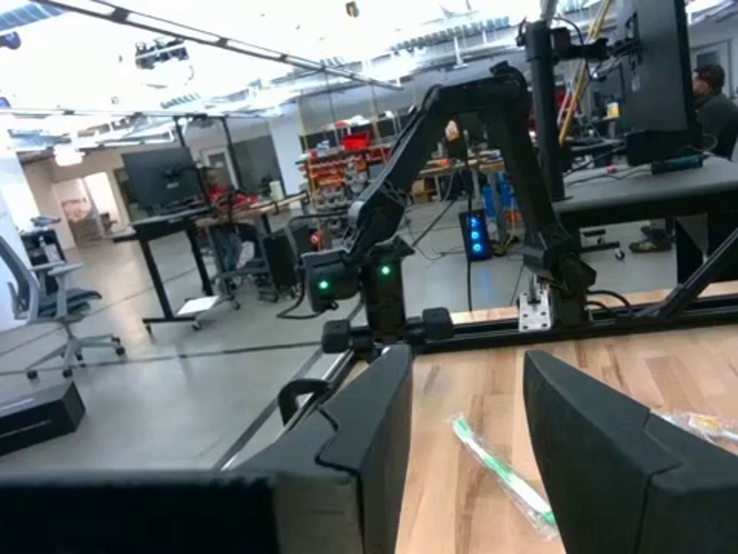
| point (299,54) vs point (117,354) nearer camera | Point (117,354) |
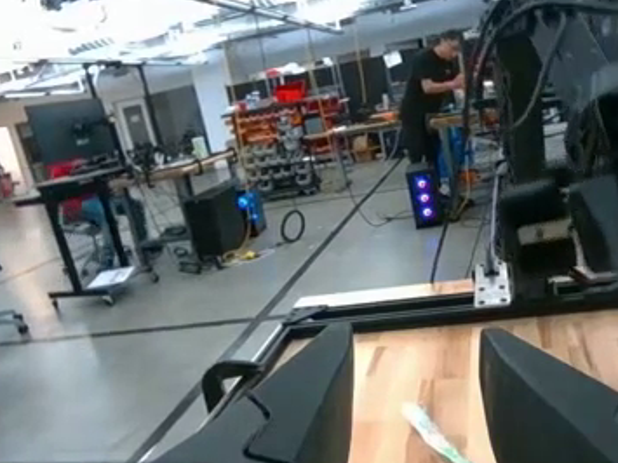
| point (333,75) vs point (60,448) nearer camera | Point (60,448) |
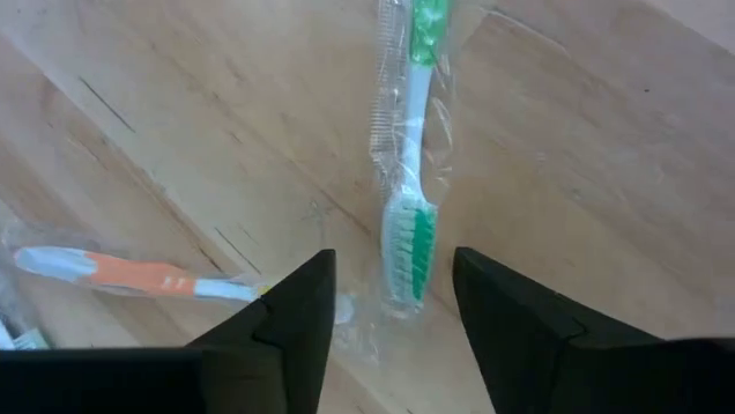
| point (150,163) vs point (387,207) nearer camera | Point (387,207) |
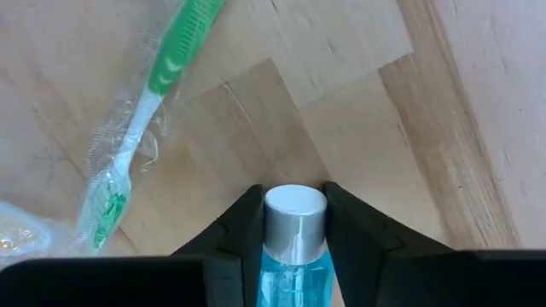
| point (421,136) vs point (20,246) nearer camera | Point (421,136) |
